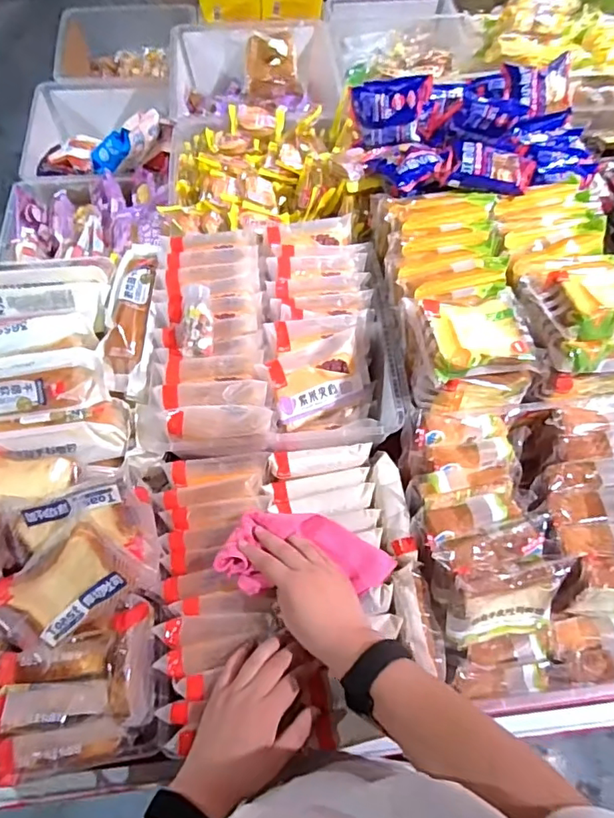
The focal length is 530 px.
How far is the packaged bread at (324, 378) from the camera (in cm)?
66.8
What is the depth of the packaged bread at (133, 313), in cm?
70.7
